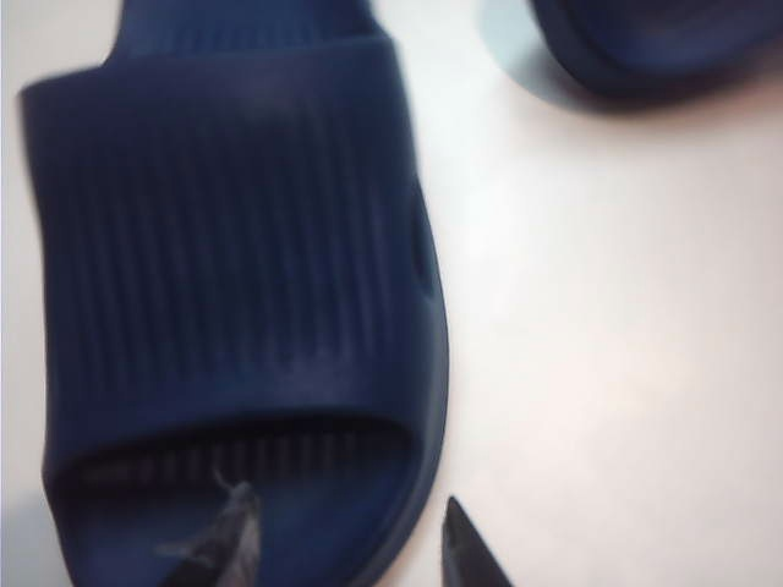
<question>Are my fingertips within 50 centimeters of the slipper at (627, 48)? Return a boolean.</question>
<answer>true</answer>
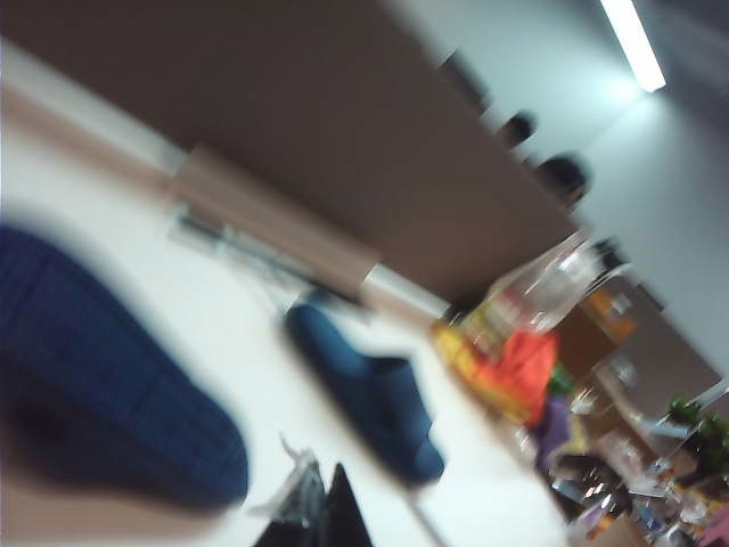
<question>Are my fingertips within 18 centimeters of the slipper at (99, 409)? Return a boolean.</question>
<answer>false</answer>
